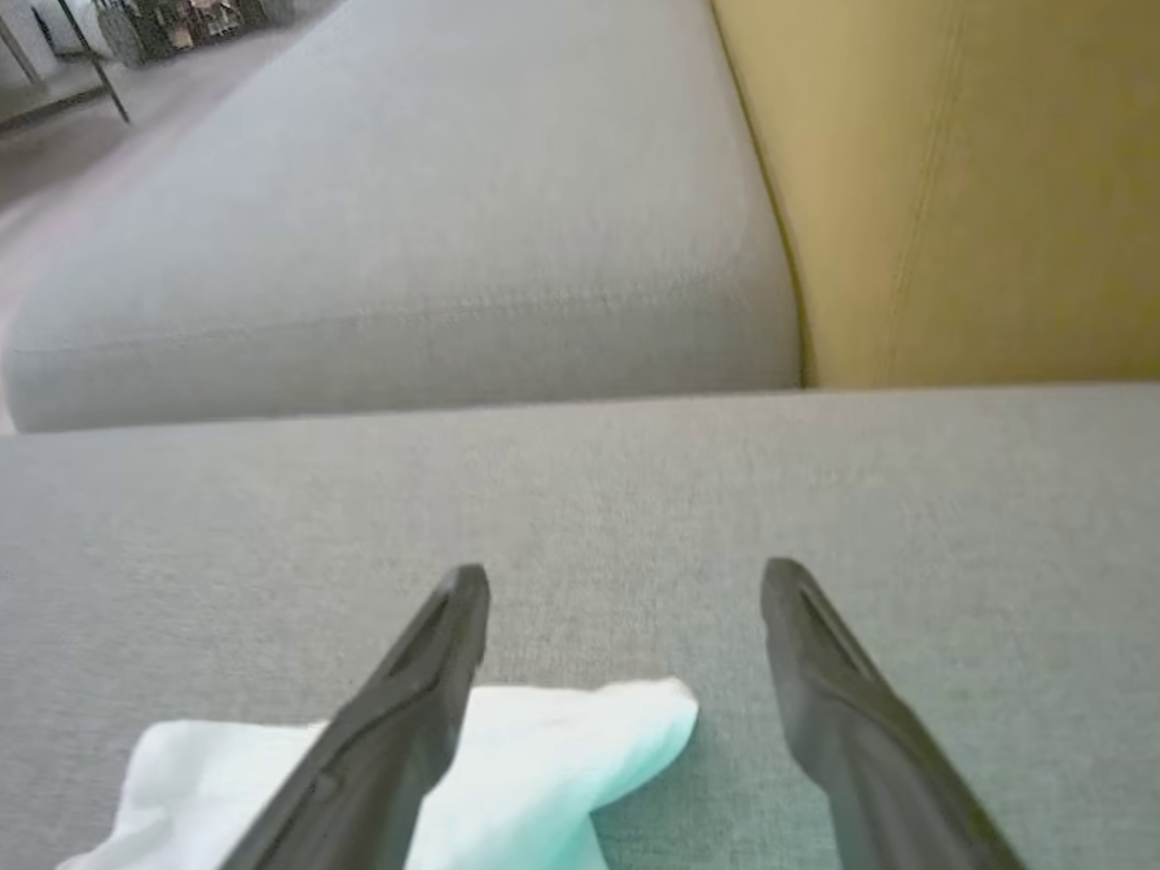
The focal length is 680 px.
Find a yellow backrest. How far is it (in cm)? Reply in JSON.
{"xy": [1126, 176], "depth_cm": 28.5}
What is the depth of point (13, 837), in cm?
15.9
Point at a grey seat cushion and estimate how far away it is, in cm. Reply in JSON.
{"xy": [454, 224], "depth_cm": 42.3}
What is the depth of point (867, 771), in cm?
7.5
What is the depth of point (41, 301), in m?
0.45
